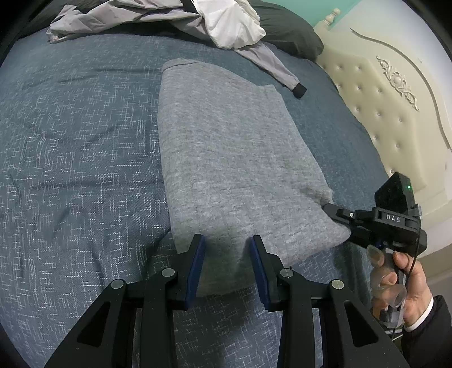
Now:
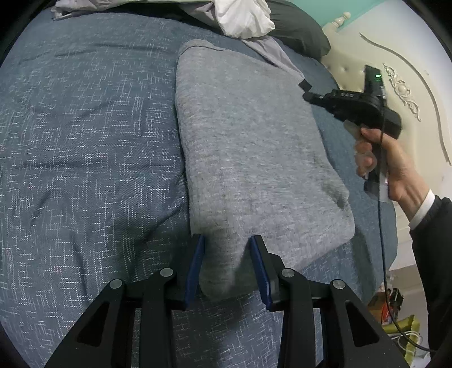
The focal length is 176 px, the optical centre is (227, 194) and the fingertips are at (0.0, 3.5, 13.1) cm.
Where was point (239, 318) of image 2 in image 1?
[243, 315]
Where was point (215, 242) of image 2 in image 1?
[214, 243]
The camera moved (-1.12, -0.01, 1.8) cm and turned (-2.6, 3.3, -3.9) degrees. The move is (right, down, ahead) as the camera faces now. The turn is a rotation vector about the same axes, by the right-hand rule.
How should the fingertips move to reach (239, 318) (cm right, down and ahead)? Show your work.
Same point in image 1: (243, 315)
Lens distortion: too large to triangulate
Estimated depth: about 12.2 cm
Right of the camera: about 1.1 cm
Down from the camera: about 10.6 cm
From the fingertips = (right, down, depth) - fingertips = (1.1, 10.6, 12.2) - (0.0, 3.5, 13.1) = (1.1, 7.1, -0.9) cm
Between the fingers? no
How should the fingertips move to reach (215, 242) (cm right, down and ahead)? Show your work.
Same point in image 1: (214, 243)
Lens distortion: small
Corrected for the turn = (214, 243) rotated by (2.6, -3.3, 3.9) degrees = (201, 233)
Parallax in x = 201 - 215 = -14 px
Pixels from centre = 201 - 227 = -26 px
Depth = (focal length * move right - pixels from centre * move ahead) / parallax = (176 * (-1.12) - (-26) * 1.8) / (-14) = (-197.12 - (-46.8)) / (-14) = -150.32 / (-14) = 10.7 cm
Right of the camera = (x - centre x) * depth / focal length = (215 - 227) * 10.7 / 176 = -0.7 cm
Down from the camera = (y - centre y) * depth / focal length = (242 - 194) * 10.7 / 176 = 2.9 cm
From the fingertips = (right, down, depth) - fingertips = (-0.7, 2.9, 10.7) - (0.0, 3.5, 13.1) = (-0.7, -0.6, -2.4) cm
Between the fingers? maybe
